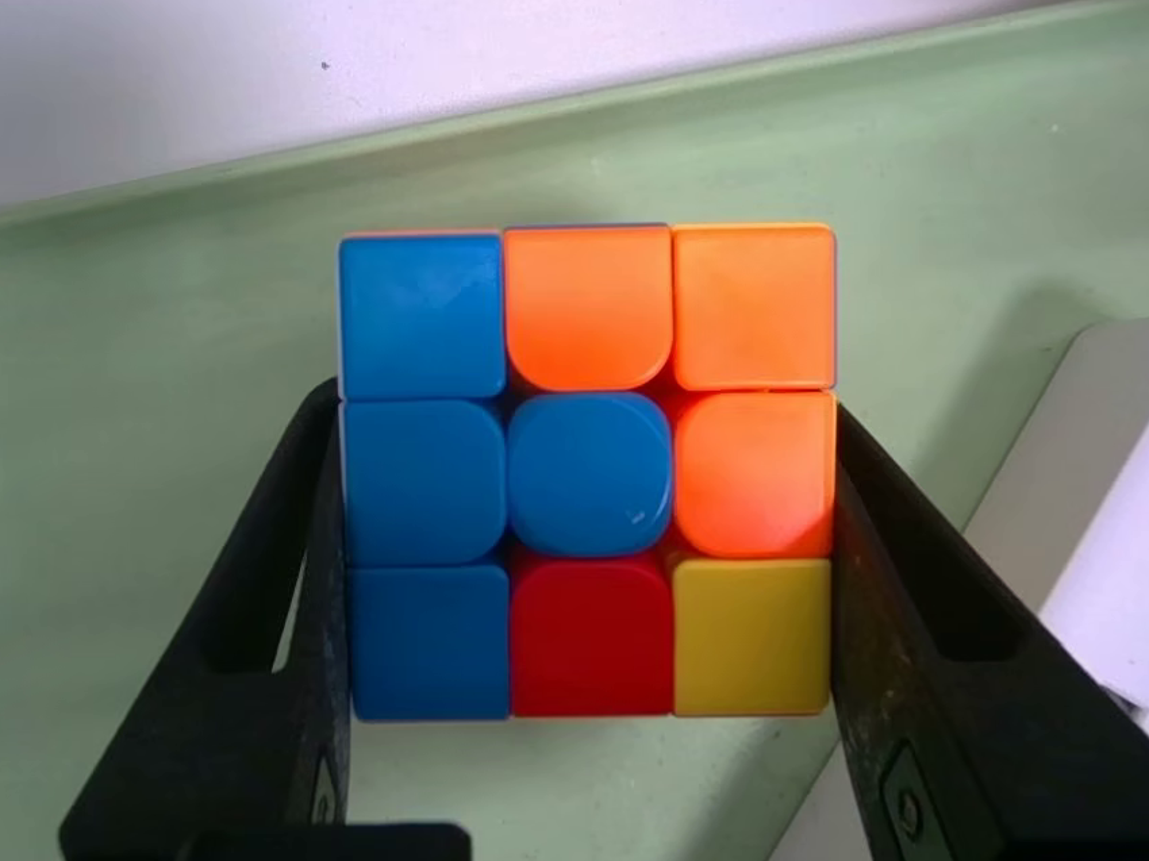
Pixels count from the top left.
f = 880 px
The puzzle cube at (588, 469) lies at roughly 11.3 centimetres from the camera.
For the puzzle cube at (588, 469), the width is 6.4 centimetres.
